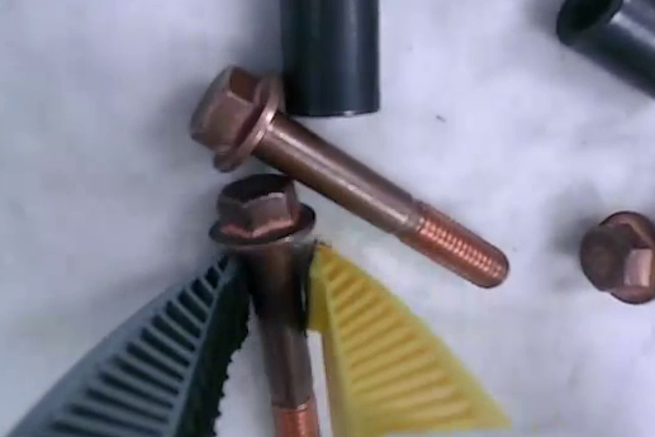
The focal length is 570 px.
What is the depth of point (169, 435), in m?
0.081
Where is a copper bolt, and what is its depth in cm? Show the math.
Location: (631, 259)
Endpoints: (620, 300), (652, 221)
Span in the image = sqrt((652 - 620)^2 + (300 - 221)^2) = 85 px
Physical span: about 1.9 cm
Depth = focal length * physical span / span in the image = 570 * 1.9 / 85 = 12.7 cm
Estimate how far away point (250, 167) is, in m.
0.119
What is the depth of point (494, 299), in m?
0.136
